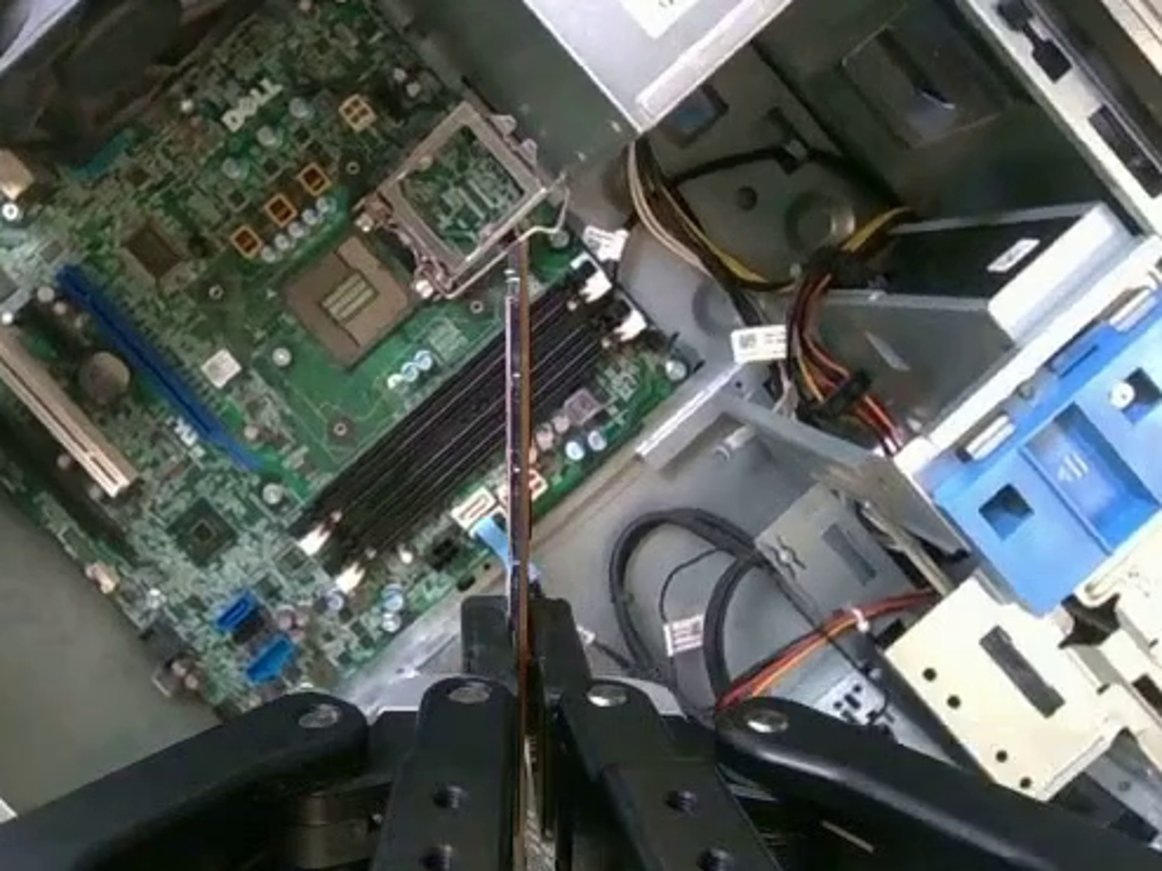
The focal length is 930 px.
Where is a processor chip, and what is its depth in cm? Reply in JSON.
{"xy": [349, 295], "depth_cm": 37.8}
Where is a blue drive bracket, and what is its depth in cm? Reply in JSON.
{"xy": [1106, 441], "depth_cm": 23.1}
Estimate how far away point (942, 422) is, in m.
0.234
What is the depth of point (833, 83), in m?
0.350
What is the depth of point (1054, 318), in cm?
23.5
